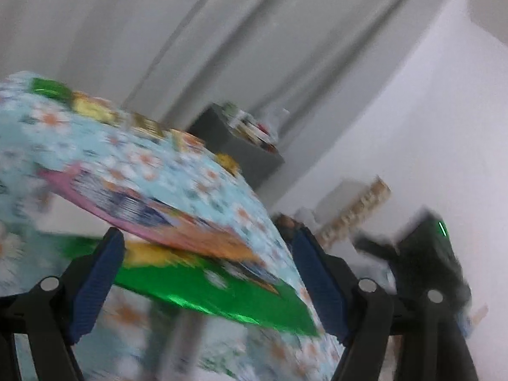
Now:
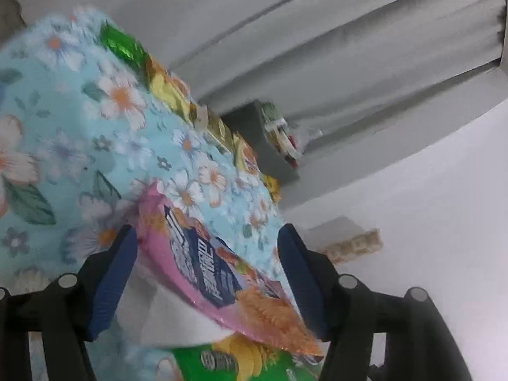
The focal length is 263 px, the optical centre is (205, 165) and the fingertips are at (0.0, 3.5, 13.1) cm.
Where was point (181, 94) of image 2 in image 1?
[103, 108]
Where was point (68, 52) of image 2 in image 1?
[6, 101]
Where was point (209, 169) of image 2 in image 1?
[140, 153]
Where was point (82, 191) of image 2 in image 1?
[25, 174]
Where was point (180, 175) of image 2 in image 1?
[107, 159]
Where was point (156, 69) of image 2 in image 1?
[79, 96]
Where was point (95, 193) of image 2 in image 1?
[35, 174]
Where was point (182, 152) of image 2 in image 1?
[108, 145]
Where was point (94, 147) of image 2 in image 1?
[30, 149]
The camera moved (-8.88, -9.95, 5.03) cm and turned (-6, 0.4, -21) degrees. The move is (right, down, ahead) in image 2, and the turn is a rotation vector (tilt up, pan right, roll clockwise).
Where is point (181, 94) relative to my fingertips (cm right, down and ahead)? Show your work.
In image 1: (103, 108)
Lens distortion: too large to triangulate
Estimated depth ≈ 34.9 cm
Right of the camera ≈ -3.3 cm
Down from the camera ≈ -9.7 cm
From the fingertips = (right, down, depth) - fingertips = (-3.3, -9.7, 34.9) - (0.0, 3.5, 13.1) = (-3.3, -13.2, 21.8) cm
Between the fingers? no
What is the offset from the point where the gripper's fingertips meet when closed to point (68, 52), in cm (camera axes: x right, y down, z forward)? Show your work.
In image 1: (6, 101)
Lens distortion: too large to triangulate
Estimated depth ≈ 20.8 cm
Right of the camera ≈ -13.0 cm
Down from the camera ≈ -10.8 cm
From the fingertips = (right, down, depth) - fingertips = (-13.0, -10.8, 20.8) - (0.0, 3.5, 13.1) = (-13.0, -14.3, 7.7) cm
Between the fingers? no
